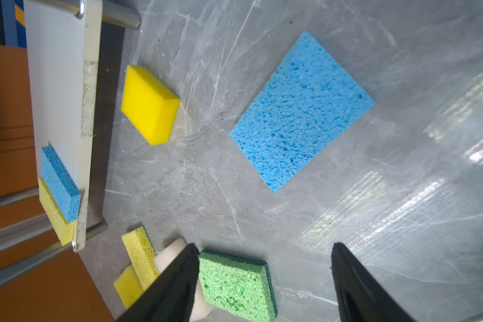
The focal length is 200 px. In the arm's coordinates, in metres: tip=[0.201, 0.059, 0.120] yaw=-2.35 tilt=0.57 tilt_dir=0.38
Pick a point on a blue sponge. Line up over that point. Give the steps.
Blue sponge: at (311, 100)
Spot straight below the gripper: (322, 170)
Offset right in the image ≈ -0.011 m
Offset up in the image ≈ 0.062 m
Image right, in the arm's axes = (cos(yaw), sin(yaw)) = (cos(-2.35), sin(-2.35)) = (-0.703, -0.711)
Image up, in the arm's axes = (-sin(yaw), cos(yaw)) = (0.711, -0.703)
Move = offset right · image right + offset up · image up = -0.011 · (-0.703, -0.711) + 0.062 · (0.711, -0.703) = (0.052, -0.036) m
New position = tip + move = (0.201, 0.059) + (0.052, -0.036) = (0.253, 0.023) m
Length of the move = √(0.052² + (-0.036)²) = 0.063 m
Already lined up (within 0.02 m)? 0.063 ≥ 0.02, so no
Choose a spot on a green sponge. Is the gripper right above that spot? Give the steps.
Green sponge: at (235, 279)
Spot straight below the gripper: (322, 170)
Offset right in the image ≈ -0.094 m
Offset up in the image ≈ -0.150 m
Image right, in the arm's axes = (cos(yaw), sin(yaw)) = (cos(-2.35), sin(-2.35)) = (-0.703, -0.711)
Image up, in the arm's axes = (-sin(yaw), cos(yaw)) = (0.711, -0.703)
Move = offset right · image right + offset up · image up = -0.094 · (-0.703, -0.711) + (-0.150) · (0.711, -0.703) = (-0.041, 0.172) m
New position = tip + move = (0.201, 0.059) + (-0.041, 0.172) = (0.160, 0.231) m
Length of the move = √((-0.041)² + 0.172²) = 0.177 m
Lined up (within 0.02 m)? 0.177 ≥ 0.02, so no
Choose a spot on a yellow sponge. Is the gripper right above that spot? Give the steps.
Yellow sponge: at (151, 103)
Spot straight below the gripper: (322, 170)
Offset right in the image ≈ -0.215 m
Offset up in the image ≈ 0.053 m
Image right, in the arm's axes = (cos(yaw), sin(yaw)) = (cos(-2.35), sin(-2.35)) = (-0.703, -0.711)
Image up, in the arm's axes = (-sin(yaw), cos(yaw)) = (0.711, -0.703)
Move = offset right · image right + offset up · image up = -0.215 · (-0.703, -0.711) + 0.053 · (0.711, -0.703) = (0.189, 0.116) m
New position = tip + move = (0.201, 0.059) + (0.189, 0.116) = (0.390, 0.175) m
Length of the move = √(0.189² + 0.116²) = 0.222 m
Lined up (within 0.02 m)? 0.222 ≥ 0.02, so no
